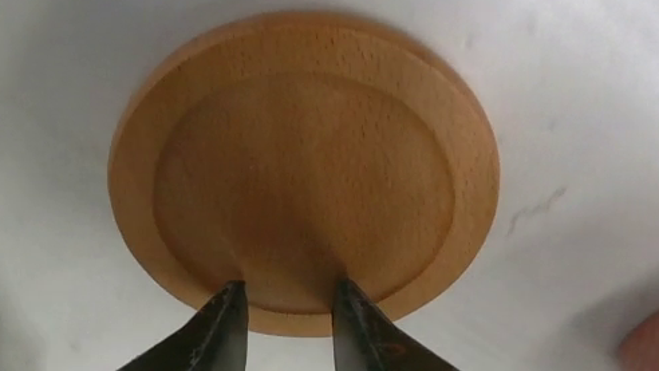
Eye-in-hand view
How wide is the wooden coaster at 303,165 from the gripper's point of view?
around 0.09 m

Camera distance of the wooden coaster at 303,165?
around 0.13 m

